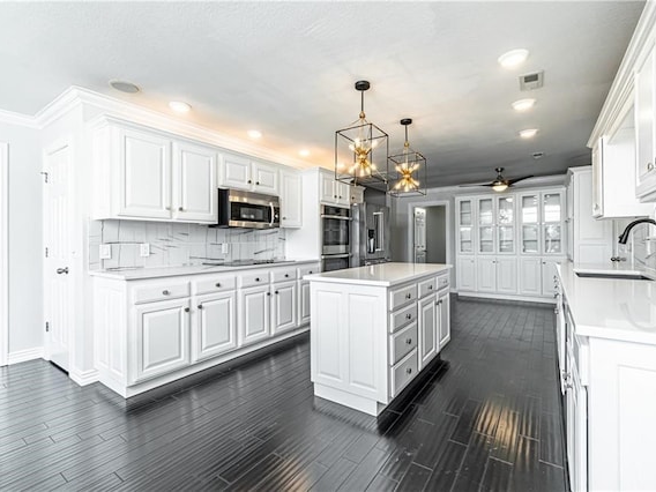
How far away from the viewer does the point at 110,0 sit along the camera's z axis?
1.81 m

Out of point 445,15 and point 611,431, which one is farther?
point 445,15

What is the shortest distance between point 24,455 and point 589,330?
2803 millimetres

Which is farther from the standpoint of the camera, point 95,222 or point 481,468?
point 95,222

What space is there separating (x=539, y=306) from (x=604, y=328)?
5.86 metres

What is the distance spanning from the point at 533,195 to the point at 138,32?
692 cm

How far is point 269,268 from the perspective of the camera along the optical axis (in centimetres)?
382

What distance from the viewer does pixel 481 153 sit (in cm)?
496

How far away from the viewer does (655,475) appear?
997 millimetres

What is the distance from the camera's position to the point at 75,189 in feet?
9.69

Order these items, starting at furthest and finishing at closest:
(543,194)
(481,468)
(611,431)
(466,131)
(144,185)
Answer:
1. (543,194)
2. (466,131)
3. (144,185)
4. (481,468)
5. (611,431)

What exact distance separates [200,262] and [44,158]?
6.00ft

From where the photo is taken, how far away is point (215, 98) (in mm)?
3079

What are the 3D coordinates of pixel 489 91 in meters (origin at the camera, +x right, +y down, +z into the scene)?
(1.39, -1.33, 2.94)

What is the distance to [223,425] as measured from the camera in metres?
2.23

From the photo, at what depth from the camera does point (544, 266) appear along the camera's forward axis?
6538 millimetres

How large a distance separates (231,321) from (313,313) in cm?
108

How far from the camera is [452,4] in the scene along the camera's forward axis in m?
1.84

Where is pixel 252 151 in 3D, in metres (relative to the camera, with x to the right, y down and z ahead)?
(-1.02, -1.26, 4.61)

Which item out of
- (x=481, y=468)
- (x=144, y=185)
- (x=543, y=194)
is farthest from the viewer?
(x=543, y=194)

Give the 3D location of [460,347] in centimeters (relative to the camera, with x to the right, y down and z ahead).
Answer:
(147, 112, 381)

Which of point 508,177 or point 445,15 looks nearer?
point 445,15

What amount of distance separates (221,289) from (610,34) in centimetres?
345
